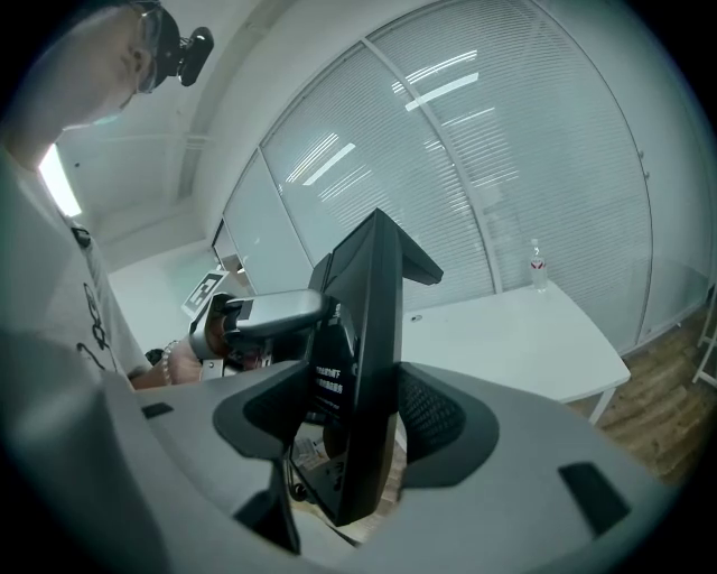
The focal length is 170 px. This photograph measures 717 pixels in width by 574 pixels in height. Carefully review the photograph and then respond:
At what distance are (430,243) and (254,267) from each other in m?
1.717

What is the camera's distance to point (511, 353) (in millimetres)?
411

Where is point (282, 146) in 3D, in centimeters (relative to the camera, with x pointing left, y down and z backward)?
(54.5, -97.9, -96.0)

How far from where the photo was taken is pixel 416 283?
0.941 metres

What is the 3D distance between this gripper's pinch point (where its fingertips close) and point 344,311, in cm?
3.5

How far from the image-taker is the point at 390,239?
12.1 cm

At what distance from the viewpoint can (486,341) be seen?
51.8cm

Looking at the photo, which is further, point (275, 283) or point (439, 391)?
point (275, 283)

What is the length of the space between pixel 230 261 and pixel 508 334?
282.4 cm

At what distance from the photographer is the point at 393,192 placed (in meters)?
0.802

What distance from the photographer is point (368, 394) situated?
0.090 metres

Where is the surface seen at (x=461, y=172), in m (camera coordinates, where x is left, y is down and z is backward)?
(-0.450, -0.489, -0.603)

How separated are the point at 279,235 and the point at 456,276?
1.309m

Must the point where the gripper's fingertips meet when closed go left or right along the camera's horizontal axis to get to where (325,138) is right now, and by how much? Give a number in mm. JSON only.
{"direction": "left", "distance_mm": 193}

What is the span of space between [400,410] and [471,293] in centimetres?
91.9

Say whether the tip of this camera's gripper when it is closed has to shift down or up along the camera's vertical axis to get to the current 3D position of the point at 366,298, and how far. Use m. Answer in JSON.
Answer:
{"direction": "up", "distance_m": 0.043}

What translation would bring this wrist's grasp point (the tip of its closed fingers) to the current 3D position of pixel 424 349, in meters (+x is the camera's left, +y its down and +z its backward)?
(-0.280, 0.226, -0.551)

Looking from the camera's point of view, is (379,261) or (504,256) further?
(504,256)

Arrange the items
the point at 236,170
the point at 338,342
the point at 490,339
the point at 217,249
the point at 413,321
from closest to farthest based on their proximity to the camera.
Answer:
1. the point at 338,342
2. the point at 490,339
3. the point at 413,321
4. the point at 236,170
5. the point at 217,249

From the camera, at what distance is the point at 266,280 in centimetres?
164.5

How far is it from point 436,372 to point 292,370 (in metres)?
0.085

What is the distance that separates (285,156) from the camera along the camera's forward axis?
98.6 centimetres

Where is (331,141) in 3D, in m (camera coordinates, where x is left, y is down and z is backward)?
(0.163, -0.827, -0.818)

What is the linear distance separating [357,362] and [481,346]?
2.073ft

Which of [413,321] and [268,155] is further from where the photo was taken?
[268,155]

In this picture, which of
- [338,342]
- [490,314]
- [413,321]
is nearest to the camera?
[338,342]

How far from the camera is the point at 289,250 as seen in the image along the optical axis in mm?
1303
